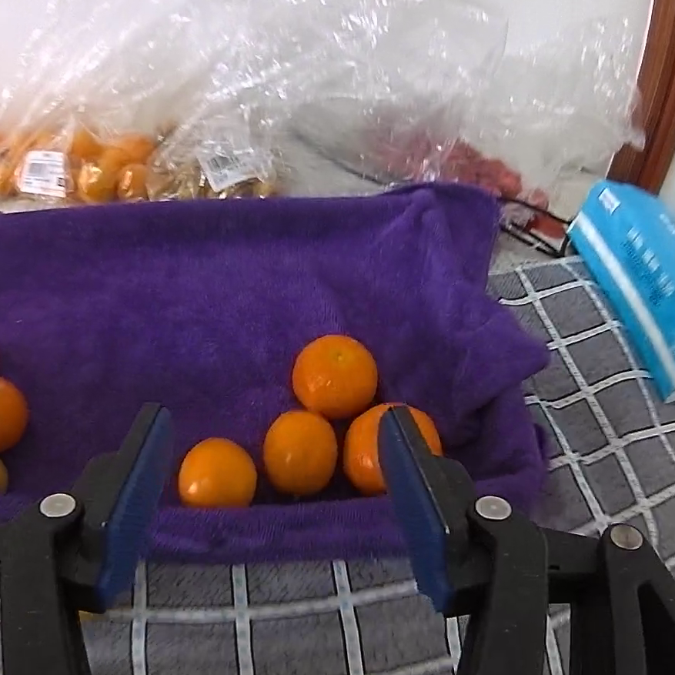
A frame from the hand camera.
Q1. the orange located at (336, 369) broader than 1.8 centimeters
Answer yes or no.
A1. Yes

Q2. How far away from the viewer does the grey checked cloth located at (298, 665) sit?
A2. Roughly 14.2 centimeters

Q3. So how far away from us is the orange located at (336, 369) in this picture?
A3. Roughly 21.1 centimeters

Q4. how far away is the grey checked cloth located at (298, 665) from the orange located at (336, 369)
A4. Roughly 13.0 centimeters

